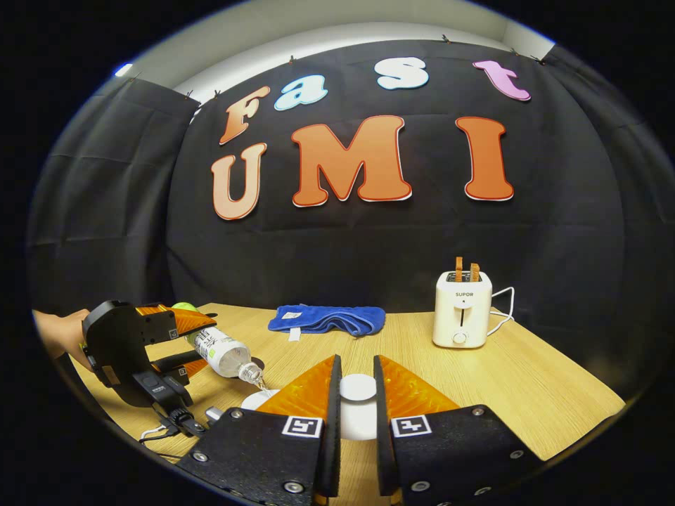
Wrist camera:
Report the depth value at the toaster @ x=462, y=310. Measure in cm.

37.5cm

Length of the straight line joining pixel x=246, y=221 and the folded cloth @ x=328, y=320? Measure in cm.

49.8cm

how far away is the folded cloth @ x=328, y=320 from the camera in this shot
Measure in cm.

59.0cm

Which has the lower depth value, pixel x=285, y=349 or pixel x=246, y=221?

pixel x=285, y=349

In this picture, how far from the camera is pixel x=189, y=221? Measure in cm.

86.8cm

